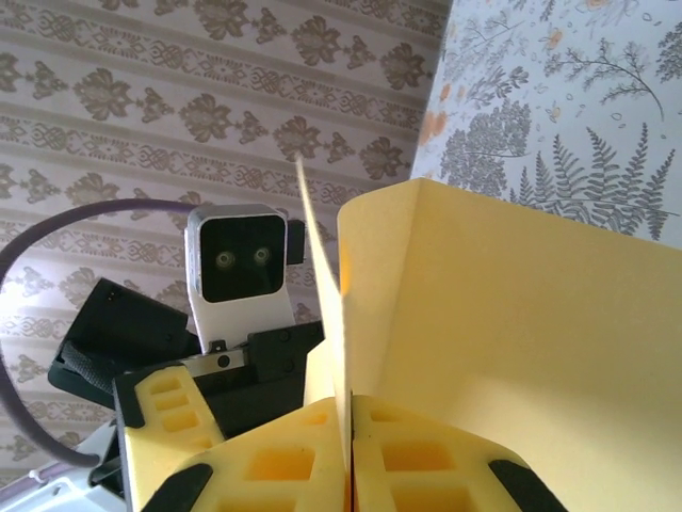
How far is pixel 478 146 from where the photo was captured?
1.374 feet

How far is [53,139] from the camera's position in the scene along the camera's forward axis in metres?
0.553

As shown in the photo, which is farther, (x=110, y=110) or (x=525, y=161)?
(x=110, y=110)

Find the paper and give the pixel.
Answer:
(512, 320)

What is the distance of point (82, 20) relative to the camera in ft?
1.734

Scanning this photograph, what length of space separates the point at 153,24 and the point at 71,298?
40.2 cm

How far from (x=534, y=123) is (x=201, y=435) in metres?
0.334

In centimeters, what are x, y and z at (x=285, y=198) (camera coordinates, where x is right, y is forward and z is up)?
(-9.1, 63.9, 8.7)

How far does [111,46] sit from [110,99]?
0.221ft

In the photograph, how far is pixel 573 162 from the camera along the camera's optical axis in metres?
0.292

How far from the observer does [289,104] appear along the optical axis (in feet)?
1.993

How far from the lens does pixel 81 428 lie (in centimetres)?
64.9

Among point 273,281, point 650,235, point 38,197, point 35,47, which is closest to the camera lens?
point 273,281

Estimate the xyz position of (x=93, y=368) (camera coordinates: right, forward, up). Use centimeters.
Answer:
(-14.0, 22.9, -6.3)

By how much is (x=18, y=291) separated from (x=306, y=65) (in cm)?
52.3

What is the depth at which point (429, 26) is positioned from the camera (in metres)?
0.623

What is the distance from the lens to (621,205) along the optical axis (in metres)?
0.249
